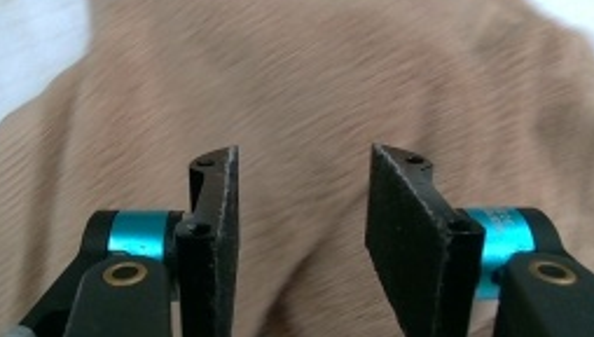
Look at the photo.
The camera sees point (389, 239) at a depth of 0.106 m.
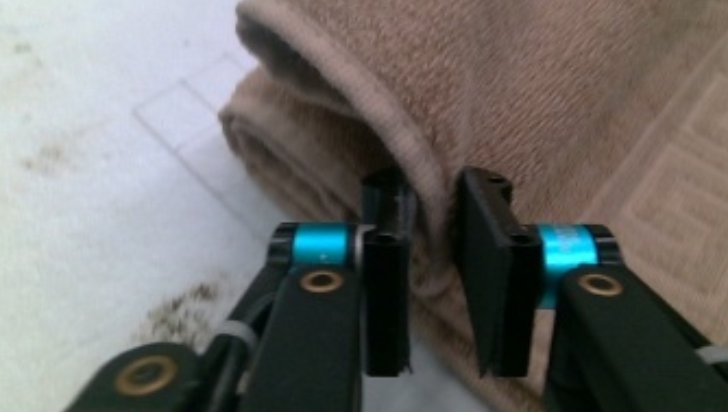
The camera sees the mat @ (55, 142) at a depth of 0.150 m.
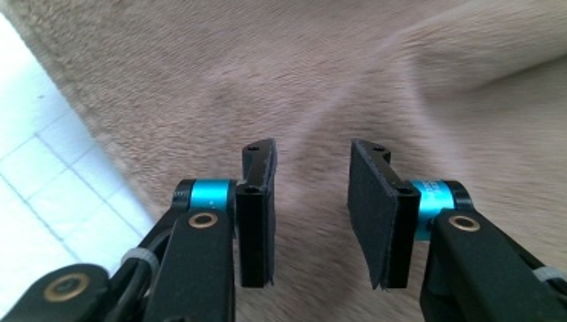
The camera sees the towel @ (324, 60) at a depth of 0.151 m.
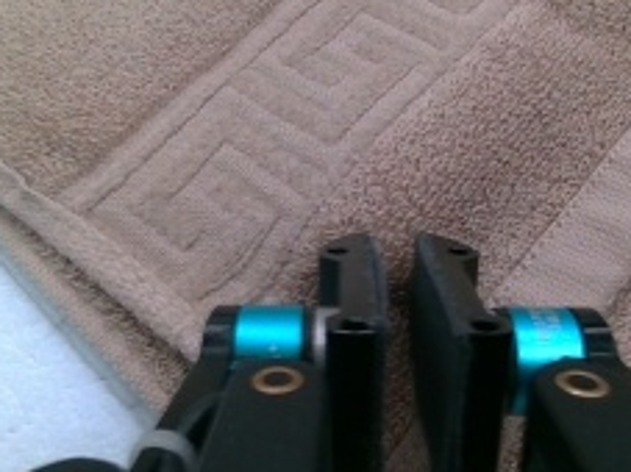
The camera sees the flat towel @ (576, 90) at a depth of 0.129 m.
